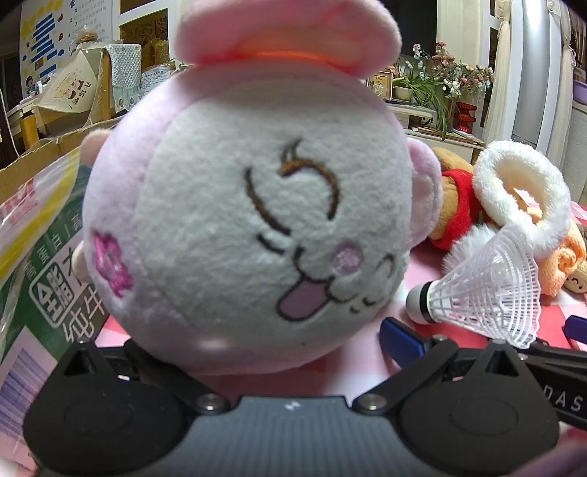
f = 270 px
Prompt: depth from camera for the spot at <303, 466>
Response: Depth: 4.3 cm.

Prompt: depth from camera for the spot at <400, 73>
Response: Depth: 110.1 cm.

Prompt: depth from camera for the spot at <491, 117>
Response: Depth: 99.3 cm.

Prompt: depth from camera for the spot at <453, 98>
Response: Depth: 105.0 cm.

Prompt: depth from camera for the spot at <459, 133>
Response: Depth: 108.1 cm.

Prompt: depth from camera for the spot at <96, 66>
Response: Depth: 83.6 cm.

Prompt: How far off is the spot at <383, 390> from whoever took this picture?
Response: Looks like 6.6 cm.

